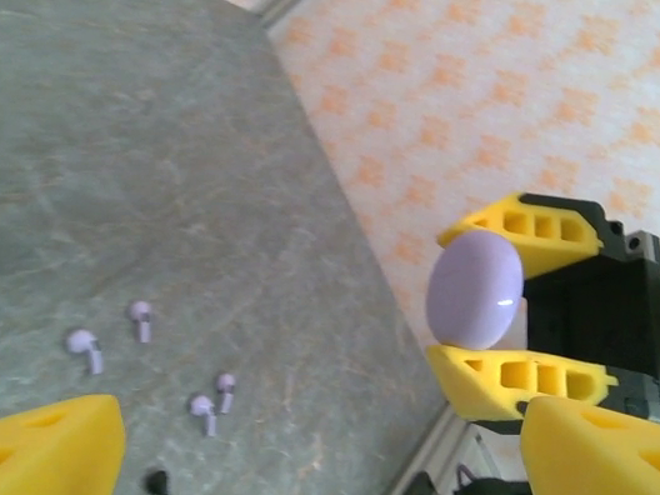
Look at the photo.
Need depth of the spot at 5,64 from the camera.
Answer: About 15.1 in
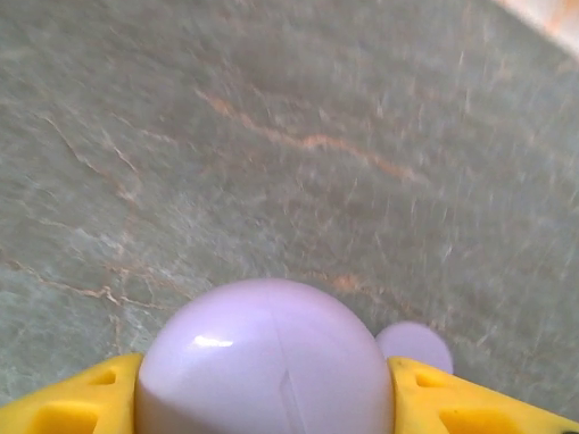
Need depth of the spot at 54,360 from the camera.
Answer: About 9.7 in
